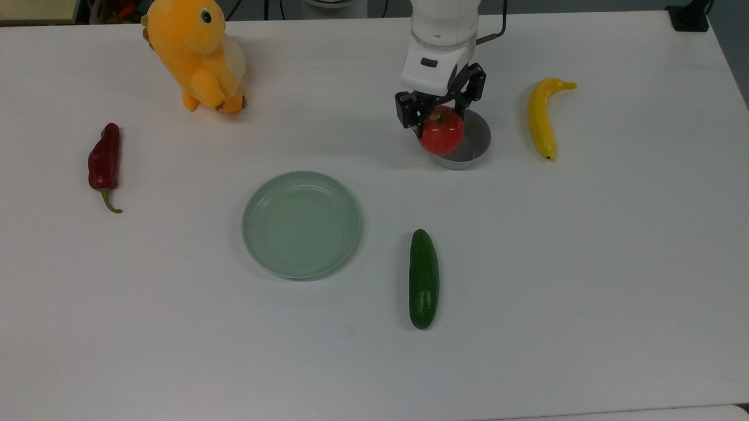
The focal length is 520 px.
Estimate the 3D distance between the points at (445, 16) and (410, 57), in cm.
7.4
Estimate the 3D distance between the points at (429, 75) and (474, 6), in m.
0.096
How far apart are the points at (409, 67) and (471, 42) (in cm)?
8.8
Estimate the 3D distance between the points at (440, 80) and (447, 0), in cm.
9.8
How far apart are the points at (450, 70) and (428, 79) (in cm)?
3.0
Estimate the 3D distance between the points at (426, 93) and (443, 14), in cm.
16.8
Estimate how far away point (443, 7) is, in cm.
61.1
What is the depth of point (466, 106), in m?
0.843
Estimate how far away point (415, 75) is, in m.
0.669
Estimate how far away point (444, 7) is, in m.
0.610
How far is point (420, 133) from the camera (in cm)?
85.5
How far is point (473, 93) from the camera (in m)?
0.827
